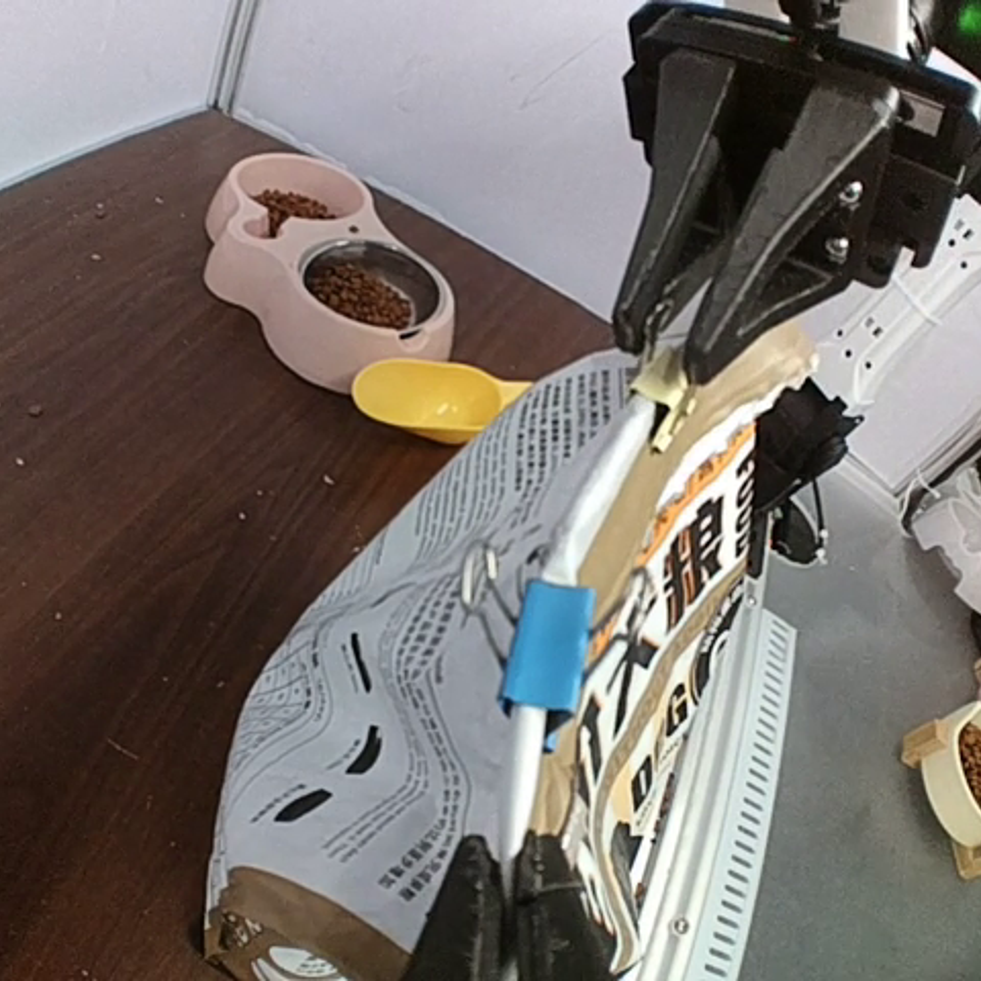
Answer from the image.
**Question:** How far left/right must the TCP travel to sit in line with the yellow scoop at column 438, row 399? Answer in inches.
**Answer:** 1.9 inches left

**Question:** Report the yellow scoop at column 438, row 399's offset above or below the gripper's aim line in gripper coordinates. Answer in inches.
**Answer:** 1.5 inches down

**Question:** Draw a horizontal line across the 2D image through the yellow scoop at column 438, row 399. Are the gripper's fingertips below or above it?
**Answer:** below

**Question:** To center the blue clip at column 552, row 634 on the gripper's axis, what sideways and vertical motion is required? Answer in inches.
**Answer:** 0.3 inches right, then 0.9 inches up

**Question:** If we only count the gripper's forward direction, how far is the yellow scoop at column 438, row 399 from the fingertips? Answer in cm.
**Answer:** 40.2 centimetres

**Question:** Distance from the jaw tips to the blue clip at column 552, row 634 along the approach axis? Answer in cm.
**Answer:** 2.9 centimetres

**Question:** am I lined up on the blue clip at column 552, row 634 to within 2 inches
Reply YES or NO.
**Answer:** YES

